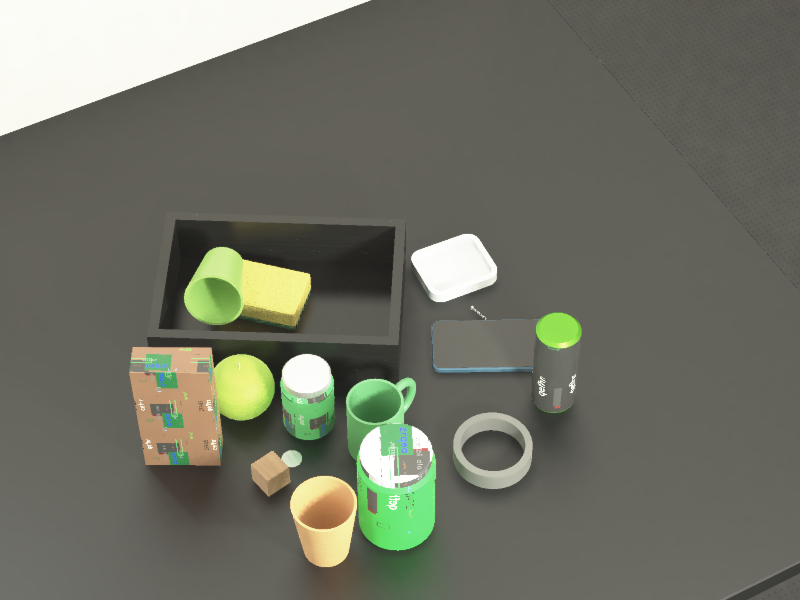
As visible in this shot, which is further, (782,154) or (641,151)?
(782,154)

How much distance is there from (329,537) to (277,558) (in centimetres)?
9.9

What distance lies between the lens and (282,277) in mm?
2507

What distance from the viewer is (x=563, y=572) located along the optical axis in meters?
2.275

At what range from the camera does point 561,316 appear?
2.339 meters

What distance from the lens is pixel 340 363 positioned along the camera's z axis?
2.421 m

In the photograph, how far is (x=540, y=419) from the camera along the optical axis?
2.411 m

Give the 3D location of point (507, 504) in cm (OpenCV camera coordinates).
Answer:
(12.5, 23.7, 233.4)

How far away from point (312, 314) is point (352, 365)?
0.119 metres

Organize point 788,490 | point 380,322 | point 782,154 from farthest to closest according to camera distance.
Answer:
1. point 782,154
2. point 380,322
3. point 788,490

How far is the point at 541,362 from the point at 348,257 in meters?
0.336

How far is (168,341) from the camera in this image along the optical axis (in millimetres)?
2404

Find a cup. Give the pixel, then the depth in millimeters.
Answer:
(217, 288), 2487 millimeters

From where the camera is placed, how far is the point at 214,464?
7.770ft

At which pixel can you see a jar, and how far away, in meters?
[396, 486], 2.195 meters

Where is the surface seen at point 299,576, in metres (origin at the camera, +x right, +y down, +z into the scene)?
(-0.113, 0.312, 2.273)

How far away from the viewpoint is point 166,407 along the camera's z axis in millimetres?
2282

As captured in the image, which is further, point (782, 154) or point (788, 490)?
point (782, 154)

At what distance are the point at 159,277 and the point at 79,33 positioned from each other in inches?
15.82
